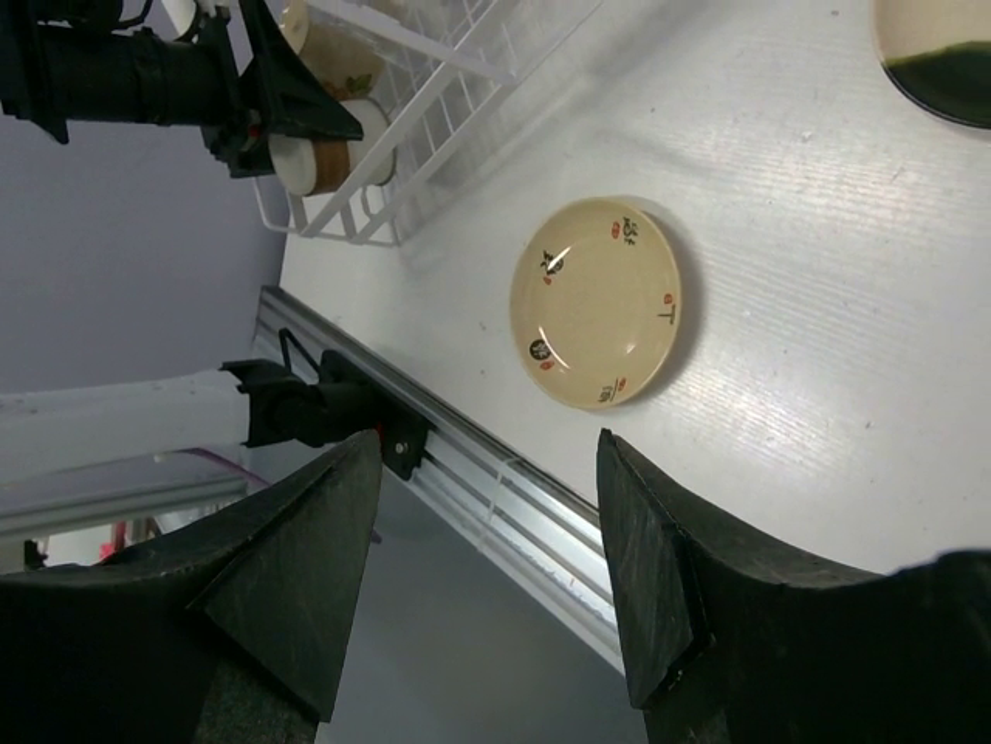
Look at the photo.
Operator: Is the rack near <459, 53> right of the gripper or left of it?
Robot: Left
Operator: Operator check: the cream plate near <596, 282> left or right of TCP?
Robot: Right
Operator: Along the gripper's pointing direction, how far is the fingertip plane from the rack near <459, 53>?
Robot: 12.7 inches
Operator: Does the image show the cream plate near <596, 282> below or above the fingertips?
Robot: Above
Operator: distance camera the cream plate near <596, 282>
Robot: 17.7 inches
